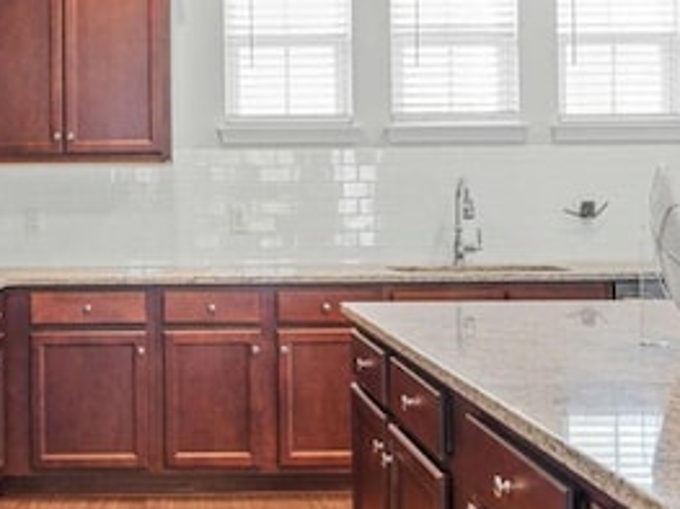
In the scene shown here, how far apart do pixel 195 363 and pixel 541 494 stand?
2.88 metres

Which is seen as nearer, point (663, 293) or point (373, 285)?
point (663, 293)

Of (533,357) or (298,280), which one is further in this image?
(298,280)

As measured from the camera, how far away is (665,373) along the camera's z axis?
1.86 metres

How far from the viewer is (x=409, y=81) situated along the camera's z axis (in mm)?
5022

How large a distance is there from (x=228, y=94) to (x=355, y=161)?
0.68 meters

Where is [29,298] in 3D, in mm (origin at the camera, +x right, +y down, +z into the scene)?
(-1258, 183, 4092)

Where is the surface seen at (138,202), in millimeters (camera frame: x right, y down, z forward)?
(-949, -242, 4799)

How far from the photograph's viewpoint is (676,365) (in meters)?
1.94

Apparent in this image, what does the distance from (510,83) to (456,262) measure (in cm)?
90

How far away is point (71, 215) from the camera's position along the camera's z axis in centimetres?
474

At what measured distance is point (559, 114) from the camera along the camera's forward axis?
16.9 feet

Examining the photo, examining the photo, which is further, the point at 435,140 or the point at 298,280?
the point at 435,140

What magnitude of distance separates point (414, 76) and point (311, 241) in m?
0.93

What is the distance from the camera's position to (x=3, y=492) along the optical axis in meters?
4.20

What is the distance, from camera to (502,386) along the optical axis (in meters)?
1.72

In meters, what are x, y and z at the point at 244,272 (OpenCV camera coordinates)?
(-0.40, 0.07, 4.28)

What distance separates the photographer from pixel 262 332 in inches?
167

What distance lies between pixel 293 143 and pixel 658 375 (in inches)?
128

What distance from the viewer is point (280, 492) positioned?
4.34 meters

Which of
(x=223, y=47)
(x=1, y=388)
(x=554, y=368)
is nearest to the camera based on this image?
(x=554, y=368)

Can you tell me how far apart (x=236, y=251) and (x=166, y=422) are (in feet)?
3.29

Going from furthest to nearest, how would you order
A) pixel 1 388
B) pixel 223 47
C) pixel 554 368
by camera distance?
1. pixel 223 47
2. pixel 1 388
3. pixel 554 368
